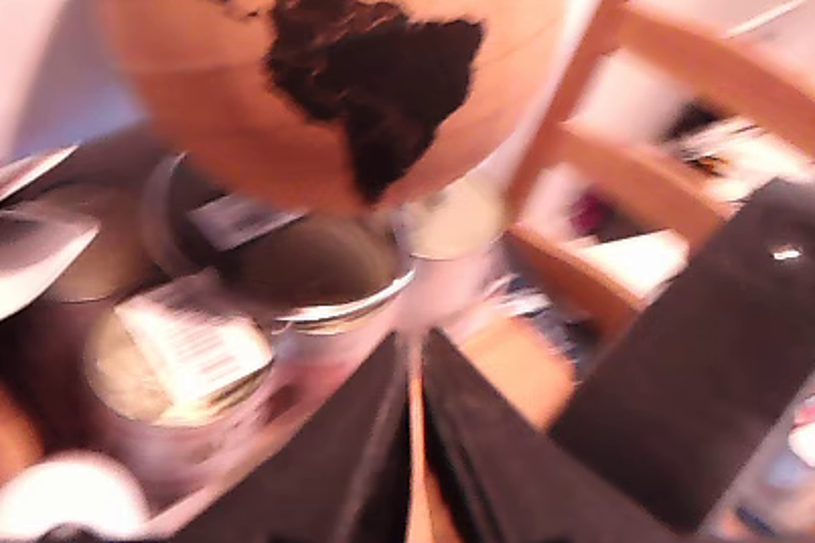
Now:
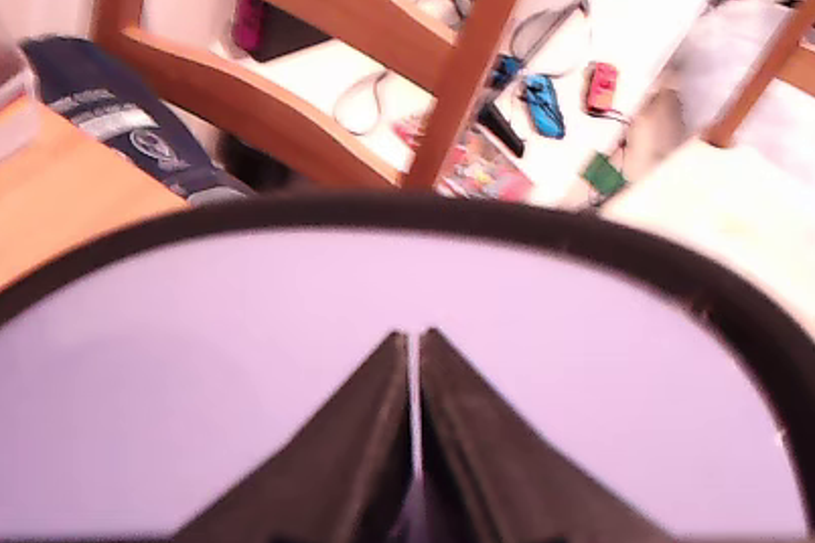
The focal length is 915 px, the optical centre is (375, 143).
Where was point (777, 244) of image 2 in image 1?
out of view
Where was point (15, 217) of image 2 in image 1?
hidden
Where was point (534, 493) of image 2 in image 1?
on the gripper
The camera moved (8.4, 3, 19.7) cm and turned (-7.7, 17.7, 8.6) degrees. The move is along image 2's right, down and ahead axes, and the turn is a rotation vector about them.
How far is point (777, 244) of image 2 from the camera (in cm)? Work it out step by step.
In image 1: out of view, so can't triangulate
Depth ~ 115.9 cm
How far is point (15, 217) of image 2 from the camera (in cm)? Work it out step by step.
In image 1: hidden, so can't triangulate
Depth ~ 56.1 cm
